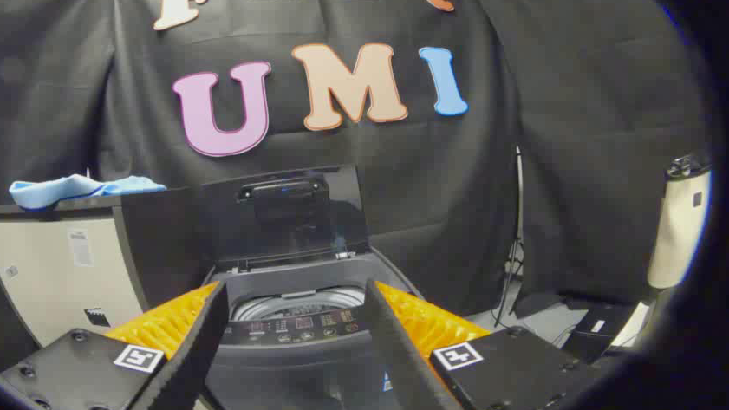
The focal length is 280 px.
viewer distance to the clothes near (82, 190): 9.3 in
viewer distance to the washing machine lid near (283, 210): 23.8 in
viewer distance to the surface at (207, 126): 27.5 in
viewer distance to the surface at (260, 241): 23.8 in
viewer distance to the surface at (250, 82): 27.6 in
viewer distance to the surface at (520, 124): 40.7 in
